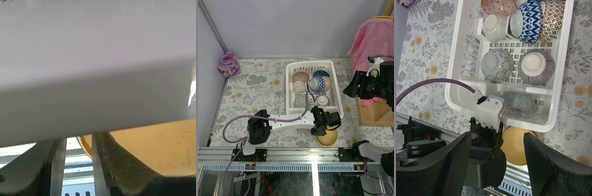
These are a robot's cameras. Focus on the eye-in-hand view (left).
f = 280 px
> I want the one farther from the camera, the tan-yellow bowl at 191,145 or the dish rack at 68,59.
The tan-yellow bowl
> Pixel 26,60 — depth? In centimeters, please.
Approx. 6.5 centimeters
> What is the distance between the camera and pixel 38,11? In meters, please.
Approx. 0.071 meters
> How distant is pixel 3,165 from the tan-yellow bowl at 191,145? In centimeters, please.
Approx. 17.9 centimeters
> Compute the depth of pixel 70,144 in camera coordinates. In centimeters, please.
Approx. 26.2 centimeters
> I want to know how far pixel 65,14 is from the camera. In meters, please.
Approx. 0.070 meters
